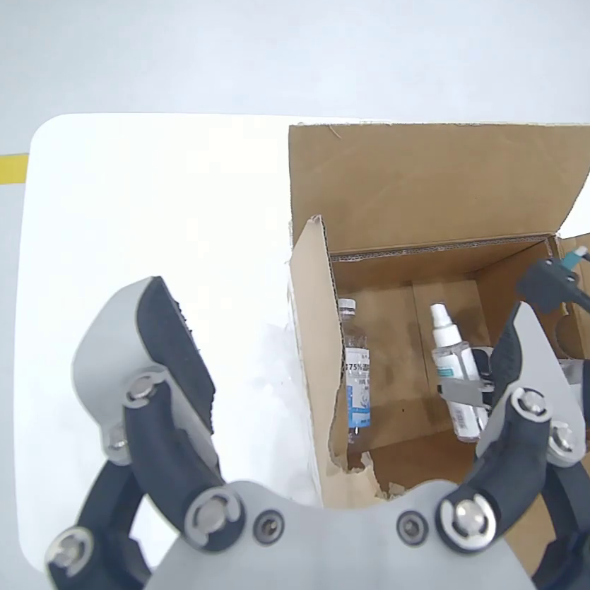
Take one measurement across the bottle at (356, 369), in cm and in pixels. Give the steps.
Physical size ~ 16.2 cm
Endpoints: (351, 299), (361, 430)
Size in the image = sqrt((361 - 351)**2 + (430 - 299)**2) = 131 px
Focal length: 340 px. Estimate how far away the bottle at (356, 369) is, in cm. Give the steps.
Depth = focal length * physical size / size in the image = 340 * 16.2 / 131 = 42.0 cm
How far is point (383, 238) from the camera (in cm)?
32.8
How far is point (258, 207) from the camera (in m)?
0.486
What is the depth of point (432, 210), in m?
0.316
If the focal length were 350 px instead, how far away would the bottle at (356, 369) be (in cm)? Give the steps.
Depth = focal length * physical size / size in the image = 350 * 16.2 / 131 = 43.3 cm
